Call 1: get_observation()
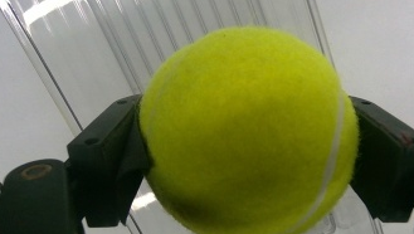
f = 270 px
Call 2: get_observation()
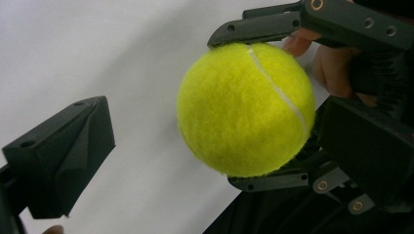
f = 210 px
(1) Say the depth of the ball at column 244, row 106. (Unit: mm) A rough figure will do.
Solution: Roughly 89 mm
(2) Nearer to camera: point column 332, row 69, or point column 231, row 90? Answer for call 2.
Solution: Point column 231, row 90
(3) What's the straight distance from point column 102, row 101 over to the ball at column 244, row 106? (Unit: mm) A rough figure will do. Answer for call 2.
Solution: Roughly 56 mm
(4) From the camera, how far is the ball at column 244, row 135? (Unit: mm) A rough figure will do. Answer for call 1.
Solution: Roughly 55 mm
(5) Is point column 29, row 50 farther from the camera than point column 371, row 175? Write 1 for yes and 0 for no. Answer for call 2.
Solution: 1
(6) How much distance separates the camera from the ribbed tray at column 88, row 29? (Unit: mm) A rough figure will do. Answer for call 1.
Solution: Roughly 171 mm
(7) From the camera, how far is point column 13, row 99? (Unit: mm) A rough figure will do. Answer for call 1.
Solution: Roughly 181 mm
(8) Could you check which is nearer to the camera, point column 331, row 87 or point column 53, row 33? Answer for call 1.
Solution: Point column 331, row 87
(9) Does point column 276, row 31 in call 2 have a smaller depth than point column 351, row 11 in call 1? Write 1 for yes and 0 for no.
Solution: 1
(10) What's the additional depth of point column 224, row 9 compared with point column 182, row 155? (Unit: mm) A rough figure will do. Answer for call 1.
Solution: Roughly 105 mm
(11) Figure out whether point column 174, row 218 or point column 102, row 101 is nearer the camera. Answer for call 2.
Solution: Point column 102, row 101
